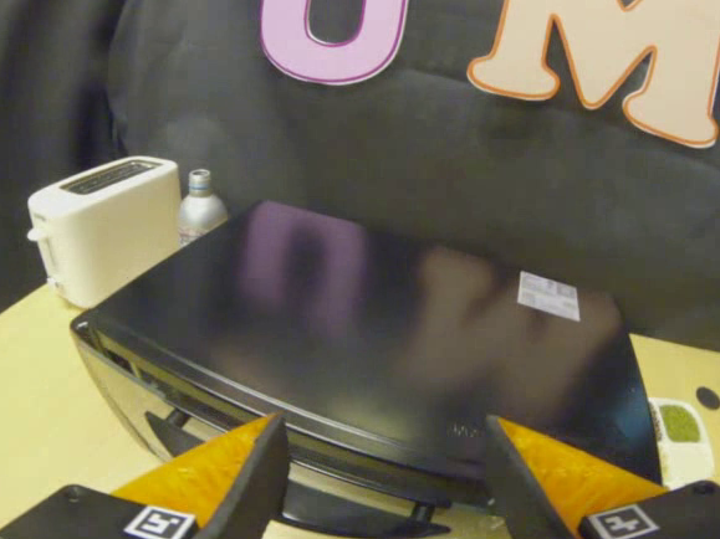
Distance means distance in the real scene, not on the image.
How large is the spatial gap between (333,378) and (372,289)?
86 millimetres

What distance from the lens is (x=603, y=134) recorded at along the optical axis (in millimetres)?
462

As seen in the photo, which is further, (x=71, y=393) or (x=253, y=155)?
(x=253, y=155)

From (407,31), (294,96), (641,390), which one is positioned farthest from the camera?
(294,96)

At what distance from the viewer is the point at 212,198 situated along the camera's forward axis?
0.448 metres

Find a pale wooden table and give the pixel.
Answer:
(1,422)

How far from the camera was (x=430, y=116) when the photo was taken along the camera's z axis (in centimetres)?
55.4

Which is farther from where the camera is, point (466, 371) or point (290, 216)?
point (290, 216)

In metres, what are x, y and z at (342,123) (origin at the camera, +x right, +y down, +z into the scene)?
(-0.031, -0.267, 0.613)

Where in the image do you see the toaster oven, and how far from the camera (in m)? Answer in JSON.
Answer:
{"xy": [387, 335], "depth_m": 0.228}

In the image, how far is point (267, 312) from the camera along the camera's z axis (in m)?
0.233

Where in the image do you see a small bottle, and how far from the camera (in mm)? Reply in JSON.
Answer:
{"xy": [200, 205], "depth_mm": 437}

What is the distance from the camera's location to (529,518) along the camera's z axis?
0.083m

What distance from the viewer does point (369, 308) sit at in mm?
247

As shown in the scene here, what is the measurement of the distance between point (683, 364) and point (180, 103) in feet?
3.381

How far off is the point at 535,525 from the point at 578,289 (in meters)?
0.265

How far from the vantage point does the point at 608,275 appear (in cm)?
56.4

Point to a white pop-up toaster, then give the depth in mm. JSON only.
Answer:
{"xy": [107, 226], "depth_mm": 444}

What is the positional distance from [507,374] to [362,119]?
521mm

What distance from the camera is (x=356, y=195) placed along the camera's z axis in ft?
2.226

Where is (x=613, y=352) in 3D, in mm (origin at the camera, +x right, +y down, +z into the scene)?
(169, 65, 231)
